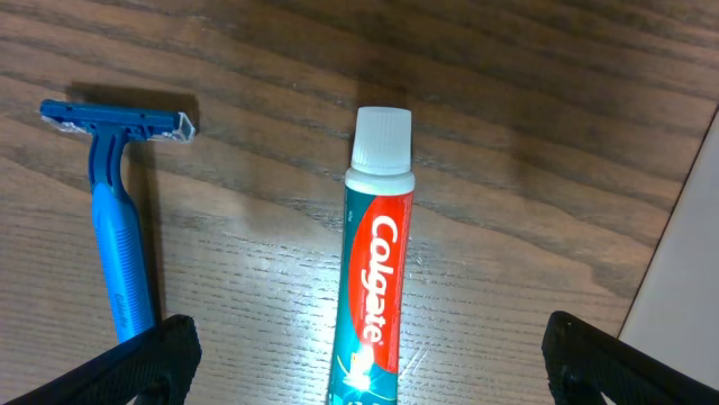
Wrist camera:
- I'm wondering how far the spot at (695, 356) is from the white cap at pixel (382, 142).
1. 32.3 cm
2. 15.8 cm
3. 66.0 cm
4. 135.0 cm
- 2. 15.8 cm
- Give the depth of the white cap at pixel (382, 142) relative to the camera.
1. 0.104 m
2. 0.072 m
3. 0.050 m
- 1. 0.104 m
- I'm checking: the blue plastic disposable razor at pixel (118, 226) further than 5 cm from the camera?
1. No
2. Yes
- 2. Yes
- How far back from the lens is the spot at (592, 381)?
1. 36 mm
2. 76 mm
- 2. 76 mm
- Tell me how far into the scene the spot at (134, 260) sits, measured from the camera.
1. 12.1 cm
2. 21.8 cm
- 1. 12.1 cm
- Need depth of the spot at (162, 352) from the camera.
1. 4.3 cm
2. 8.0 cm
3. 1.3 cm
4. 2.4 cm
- 2. 8.0 cm
